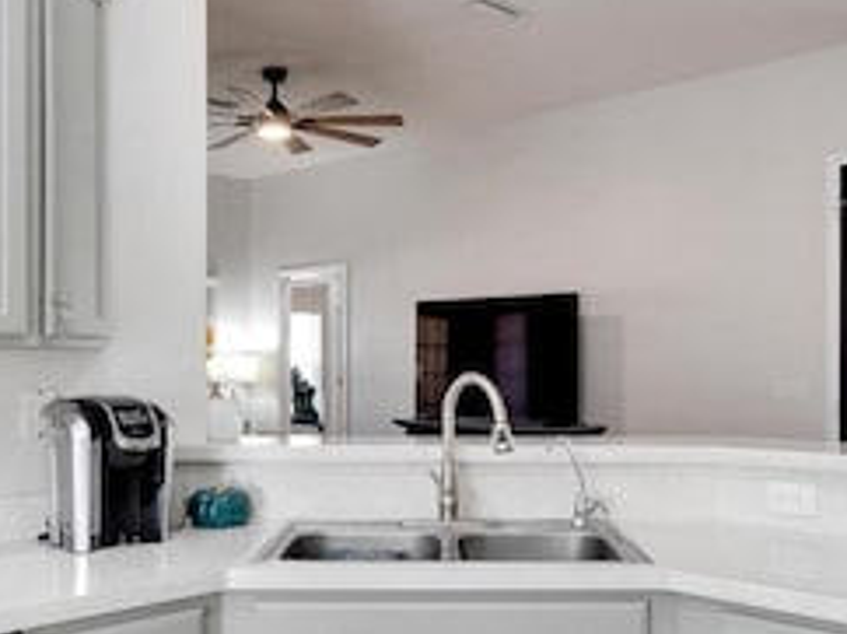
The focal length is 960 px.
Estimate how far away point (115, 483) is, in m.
2.13
